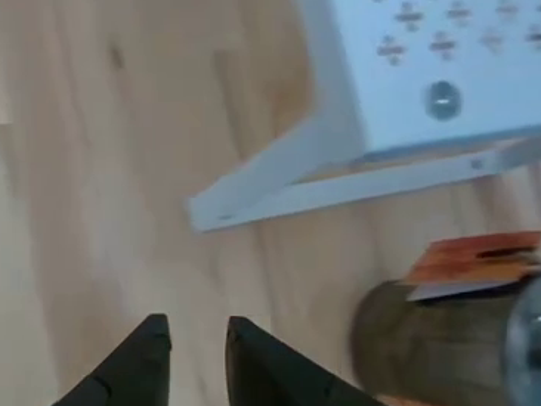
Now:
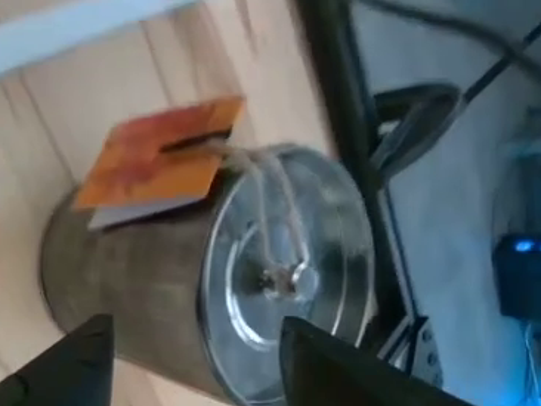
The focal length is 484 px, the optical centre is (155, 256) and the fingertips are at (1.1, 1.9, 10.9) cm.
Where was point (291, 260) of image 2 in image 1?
out of view
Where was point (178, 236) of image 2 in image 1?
[487, 308]
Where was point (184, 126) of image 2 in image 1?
[495, 244]
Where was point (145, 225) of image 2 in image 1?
[459, 299]
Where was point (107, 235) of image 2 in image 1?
[424, 306]
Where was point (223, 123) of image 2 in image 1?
[528, 244]
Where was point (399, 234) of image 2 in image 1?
out of view
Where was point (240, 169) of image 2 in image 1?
out of view
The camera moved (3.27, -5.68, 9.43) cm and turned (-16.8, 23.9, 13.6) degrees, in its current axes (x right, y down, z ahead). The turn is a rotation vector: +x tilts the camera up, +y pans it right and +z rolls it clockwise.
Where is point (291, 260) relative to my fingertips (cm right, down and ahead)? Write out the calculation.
Match in image 1: out of view, so can't triangulate
Estimated depth ≈ 14.0 cm
Right of the camera = (x - centre x) · depth / focal length = (291 - 155) · 14.0 / 484 = 3.9 cm
Down from the camera = (y - centre y) · depth / focal length = (260 - 256) · 14.0 / 484 = 0.1 cm
From the fingertips = (right, down, depth) - fingertips = (3.9, 0.1, 14.0) - (1.1, 1.9, 10.9) = (2.8, -1.8, 3.1) cm
Would closing now pinch that exact spot? no
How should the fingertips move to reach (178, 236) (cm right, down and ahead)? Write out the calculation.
Match in image 1: (487, 308)
Lens distortion: small
With the camera's turn undone = (487, 308) rotated by (16.8, -23.9, -13.6) degrees = (238, 120)
Parallax in y = 120 - 236 = -116 px
Pixels from centre = 120 - 256 = -136 px
Depth = (focal length · move down - pixels from centre · move ahead) / parallax = (484 · (-5.68) - (-136) · 9.43) / (-116) = (-2749.12 - (-1282.48)) / (-116) = -1466.64 / (-116) = 12.6 cm
Right of the camera = (x - centre x) · depth / focal length = (178 - 155) · 12.6 / 484 = 0.6 cm
Down from the camera = (y - centre y) · depth / focal length = (236 - 256) · 12.6 / 484 = -0.5 cm
From the fingertips = (right, down, depth) - fingertips = (0.6, -0.5, 12.6) - (1.1, 1.9, 10.9) = (-0.5, -2.4, 1.7) cm
Would closing now pinch that exact spot? no
